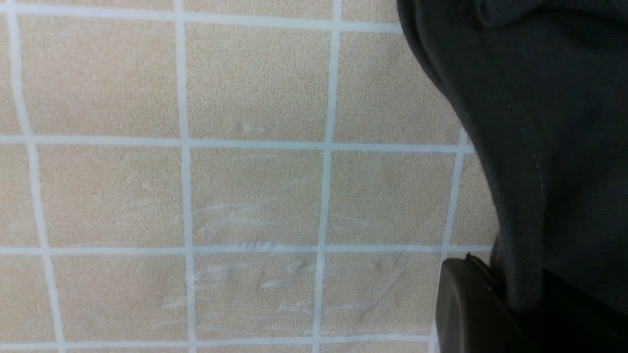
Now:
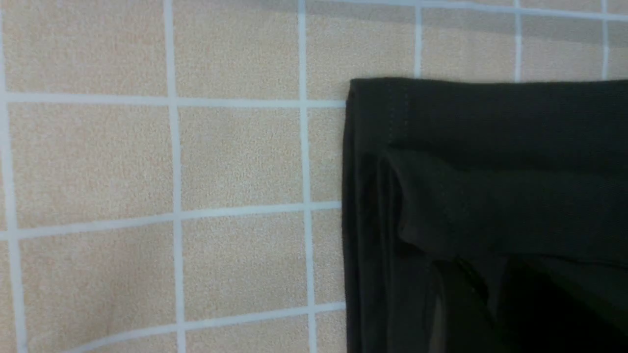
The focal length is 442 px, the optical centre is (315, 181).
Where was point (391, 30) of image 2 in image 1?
out of view
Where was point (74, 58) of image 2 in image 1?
out of view
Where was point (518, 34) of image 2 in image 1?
out of view
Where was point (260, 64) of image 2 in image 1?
out of view
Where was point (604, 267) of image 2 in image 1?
out of view
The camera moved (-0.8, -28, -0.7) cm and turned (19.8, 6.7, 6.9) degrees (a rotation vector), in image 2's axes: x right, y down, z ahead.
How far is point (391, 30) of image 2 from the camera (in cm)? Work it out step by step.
Match in image 1: out of view, so can't triangulate
Depth ≈ 17.7 cm
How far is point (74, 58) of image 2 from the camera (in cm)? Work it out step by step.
Match in image 1: out of view, so can't triangulate
Depth ≈ 14.7 cm
